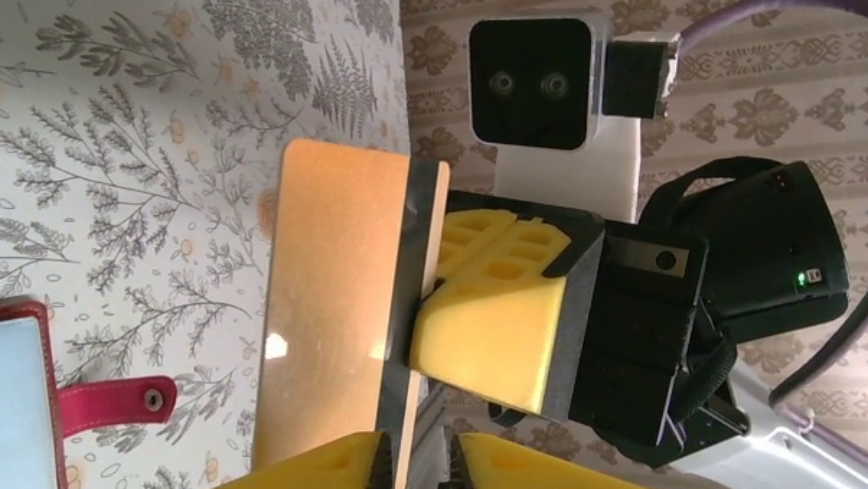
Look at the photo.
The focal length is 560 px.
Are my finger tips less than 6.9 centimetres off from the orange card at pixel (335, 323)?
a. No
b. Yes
b

